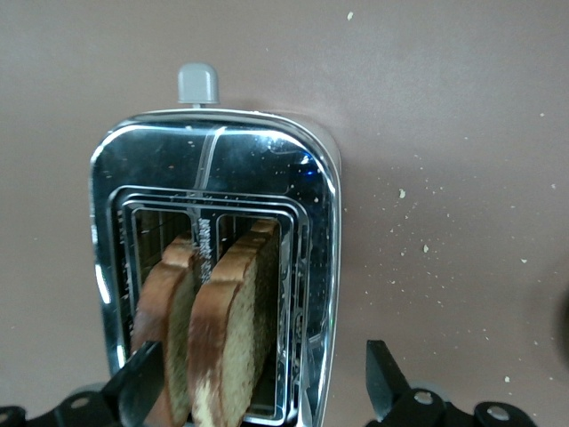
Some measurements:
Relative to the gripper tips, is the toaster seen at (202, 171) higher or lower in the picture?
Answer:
higher
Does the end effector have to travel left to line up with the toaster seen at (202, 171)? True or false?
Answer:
true
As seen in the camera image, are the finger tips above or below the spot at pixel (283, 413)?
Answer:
above
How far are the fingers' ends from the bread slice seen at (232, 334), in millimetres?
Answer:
25
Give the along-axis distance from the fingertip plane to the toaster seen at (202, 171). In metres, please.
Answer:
0.027
